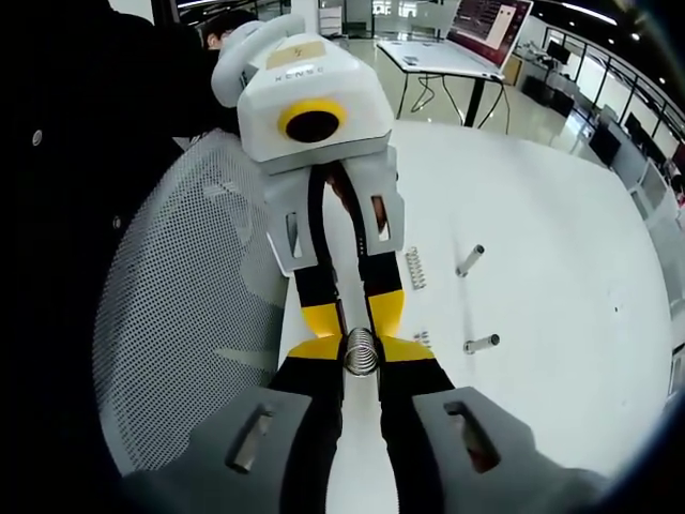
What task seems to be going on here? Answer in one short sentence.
A coiled metal part is being handed between two grippers.

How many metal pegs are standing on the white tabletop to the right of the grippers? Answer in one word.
Two

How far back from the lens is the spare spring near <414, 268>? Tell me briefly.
About 0.283 m.

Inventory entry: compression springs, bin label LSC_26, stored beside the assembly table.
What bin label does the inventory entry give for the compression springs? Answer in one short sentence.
The bin label for the compression springs is LSC_26.

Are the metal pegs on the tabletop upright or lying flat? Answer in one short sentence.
The metal pegs are standing upright.

